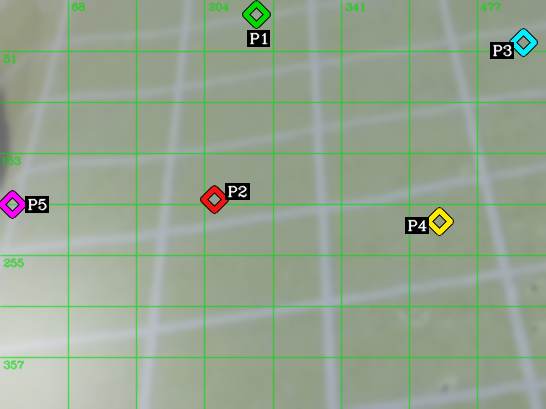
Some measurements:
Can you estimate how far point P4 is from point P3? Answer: 110 mm.
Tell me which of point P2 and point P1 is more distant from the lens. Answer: Point P1.
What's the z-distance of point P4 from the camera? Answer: 376 mm.
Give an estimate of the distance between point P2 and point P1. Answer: 128 mm.
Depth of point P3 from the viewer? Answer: 450 mm.
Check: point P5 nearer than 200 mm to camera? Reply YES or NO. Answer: NO.
